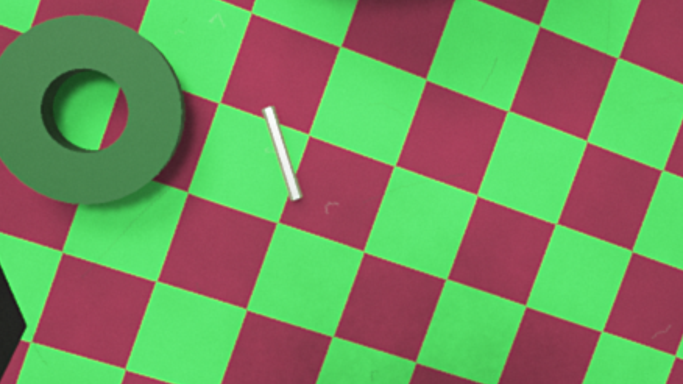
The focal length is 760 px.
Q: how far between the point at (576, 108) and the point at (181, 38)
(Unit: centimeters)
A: My estimate is 17.3 centimeters.
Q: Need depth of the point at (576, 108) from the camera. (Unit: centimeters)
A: That's 33.4 centimeters.
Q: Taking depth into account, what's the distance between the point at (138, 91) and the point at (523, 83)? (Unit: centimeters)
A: It's about 16.2 centimeters.
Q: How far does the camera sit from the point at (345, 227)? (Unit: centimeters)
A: The point at (345, 227) sits about 32.7 centimeters away.
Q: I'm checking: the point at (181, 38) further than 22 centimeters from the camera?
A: Yes.
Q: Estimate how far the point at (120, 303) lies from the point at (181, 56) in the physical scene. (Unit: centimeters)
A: Somewhere around 10.5 centimeters.
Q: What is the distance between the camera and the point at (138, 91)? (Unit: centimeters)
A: 29.1 centimeters.
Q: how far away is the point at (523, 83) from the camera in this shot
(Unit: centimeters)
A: Estimated at 33.0 centimeters.
